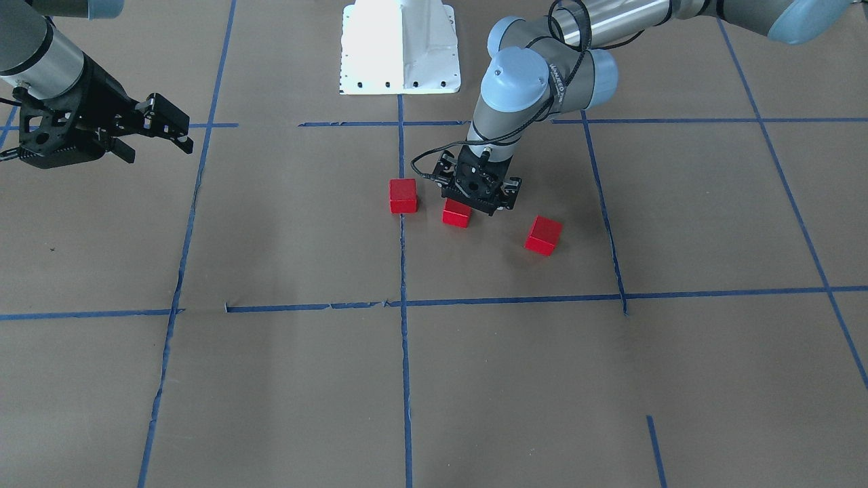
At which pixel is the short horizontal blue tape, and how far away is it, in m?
(131, 312), 0.809 m
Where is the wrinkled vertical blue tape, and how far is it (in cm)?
(589, 146), 99.7 cm
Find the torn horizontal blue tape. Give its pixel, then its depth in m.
(278, 308), 0.820 m
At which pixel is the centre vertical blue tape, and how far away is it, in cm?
(407, 391), 77.6 cm
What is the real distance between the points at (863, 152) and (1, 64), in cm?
146.4
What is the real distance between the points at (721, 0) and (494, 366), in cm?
70.2
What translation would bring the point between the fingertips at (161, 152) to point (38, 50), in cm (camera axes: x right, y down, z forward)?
0.1, -5.9, -21.0
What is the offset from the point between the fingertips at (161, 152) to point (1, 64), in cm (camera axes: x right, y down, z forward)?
-2.6, -4.1, -22.1
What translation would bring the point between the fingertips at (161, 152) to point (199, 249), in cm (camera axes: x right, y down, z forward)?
-3.9, 14.0, 18.4
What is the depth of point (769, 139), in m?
1.020
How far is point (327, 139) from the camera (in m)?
0.970
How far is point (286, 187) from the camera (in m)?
0.922
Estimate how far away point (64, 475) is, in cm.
70.3
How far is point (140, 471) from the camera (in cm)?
71.1
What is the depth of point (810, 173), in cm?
99.6
